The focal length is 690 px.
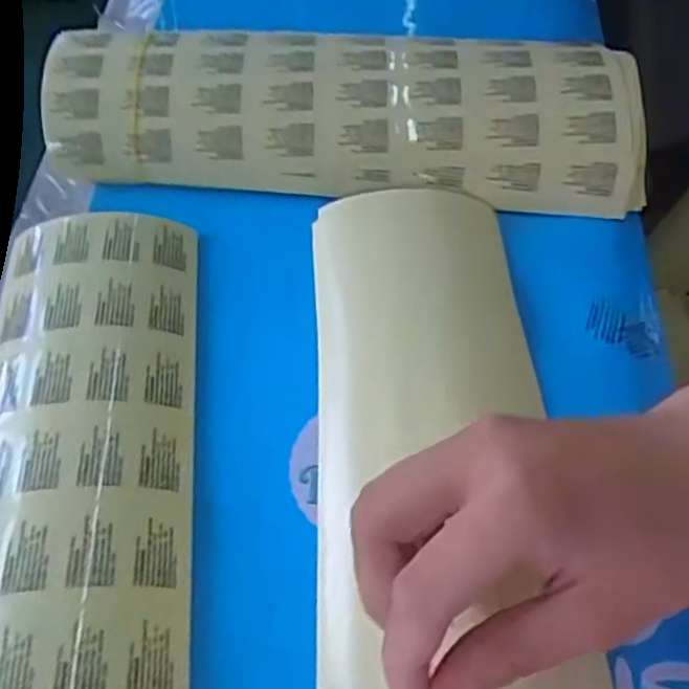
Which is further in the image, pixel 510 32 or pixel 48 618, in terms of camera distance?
pixel 510 32

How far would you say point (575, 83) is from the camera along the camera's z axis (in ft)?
1.15

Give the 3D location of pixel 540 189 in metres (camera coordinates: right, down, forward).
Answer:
(0.100, -0.080, 0.351)

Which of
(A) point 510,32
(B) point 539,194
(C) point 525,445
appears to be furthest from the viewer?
(A) point 510,32

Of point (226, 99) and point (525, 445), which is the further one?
point (226, 99)

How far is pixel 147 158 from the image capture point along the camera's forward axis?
1.204 ft

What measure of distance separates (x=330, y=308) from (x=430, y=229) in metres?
0.07

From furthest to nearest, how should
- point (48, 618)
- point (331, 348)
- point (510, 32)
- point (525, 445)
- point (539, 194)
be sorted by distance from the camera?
point (510, 32) > point (539, 194) > point (331, 348) > point (48, 618) > point (525, 445)

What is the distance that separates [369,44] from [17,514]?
29.0 cm

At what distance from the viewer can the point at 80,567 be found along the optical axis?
0.817 ft

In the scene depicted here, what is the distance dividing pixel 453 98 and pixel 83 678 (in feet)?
0.99

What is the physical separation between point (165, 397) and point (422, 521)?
0.14 m

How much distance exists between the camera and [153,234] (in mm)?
341

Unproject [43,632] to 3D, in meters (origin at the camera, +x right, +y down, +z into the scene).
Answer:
(-0.103, 0.099, 0.236)

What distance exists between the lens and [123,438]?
0.28 meters

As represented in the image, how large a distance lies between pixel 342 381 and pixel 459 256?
88 millimetres

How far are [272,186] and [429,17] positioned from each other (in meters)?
0.22

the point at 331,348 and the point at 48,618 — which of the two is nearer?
the point at 48,618

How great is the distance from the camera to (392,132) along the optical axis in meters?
0.35

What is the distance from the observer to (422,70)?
1.180 ft

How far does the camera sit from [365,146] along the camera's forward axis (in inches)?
13.90

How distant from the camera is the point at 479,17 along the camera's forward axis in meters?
0.49

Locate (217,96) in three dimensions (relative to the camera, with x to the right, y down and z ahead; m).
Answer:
(-0.067, -0.130, 0.360)
